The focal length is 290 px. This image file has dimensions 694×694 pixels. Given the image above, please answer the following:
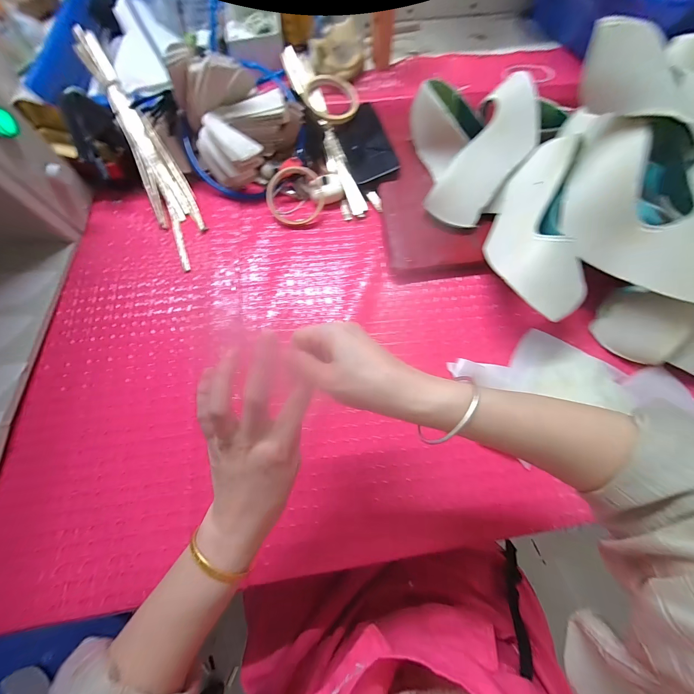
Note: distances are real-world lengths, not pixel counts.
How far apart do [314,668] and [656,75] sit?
2.444 feet

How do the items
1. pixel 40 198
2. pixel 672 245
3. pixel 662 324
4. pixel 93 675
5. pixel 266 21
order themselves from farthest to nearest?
pixel 266 21, pixel 40 198, pixel 662 324, pixel 672 245, pixel 93 675

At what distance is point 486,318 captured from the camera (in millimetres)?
403

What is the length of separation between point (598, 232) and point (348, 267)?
1.007 ft

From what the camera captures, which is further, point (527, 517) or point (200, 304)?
point (200, 304)

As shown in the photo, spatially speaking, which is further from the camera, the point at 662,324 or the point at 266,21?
the point at 266,21

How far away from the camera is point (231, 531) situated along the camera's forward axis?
0.21 m

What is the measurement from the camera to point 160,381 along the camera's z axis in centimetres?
37.5

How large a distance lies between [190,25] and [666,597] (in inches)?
47.61

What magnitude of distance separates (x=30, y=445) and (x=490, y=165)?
68.8 cm

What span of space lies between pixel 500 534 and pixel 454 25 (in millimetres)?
899

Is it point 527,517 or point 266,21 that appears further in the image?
point 266,21

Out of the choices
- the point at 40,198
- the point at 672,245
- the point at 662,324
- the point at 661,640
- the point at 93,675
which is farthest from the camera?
the point at 40,198

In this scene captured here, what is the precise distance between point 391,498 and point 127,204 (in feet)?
1.97

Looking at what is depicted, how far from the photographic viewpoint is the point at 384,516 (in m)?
0.32

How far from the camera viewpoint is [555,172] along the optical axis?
1.166 feet

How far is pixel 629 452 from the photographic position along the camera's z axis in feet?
0.60

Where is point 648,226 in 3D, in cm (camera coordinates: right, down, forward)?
(33.3, -13.4, 32.3)

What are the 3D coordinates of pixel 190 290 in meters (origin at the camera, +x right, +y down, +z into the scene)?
(-0.223, -0.081, 0.417)

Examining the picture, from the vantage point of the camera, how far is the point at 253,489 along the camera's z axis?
0.20 metres

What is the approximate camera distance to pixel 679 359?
354 millimetres

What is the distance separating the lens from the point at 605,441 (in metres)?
0.19

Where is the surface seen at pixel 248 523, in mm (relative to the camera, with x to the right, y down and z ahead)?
(-70, 125, 207)
